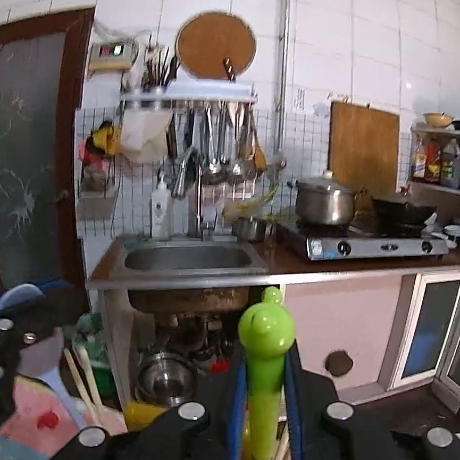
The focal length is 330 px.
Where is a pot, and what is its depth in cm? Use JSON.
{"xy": [325, 202], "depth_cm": 121.6}
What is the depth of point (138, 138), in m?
1.162
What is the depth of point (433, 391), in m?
1.500
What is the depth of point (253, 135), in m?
1.396
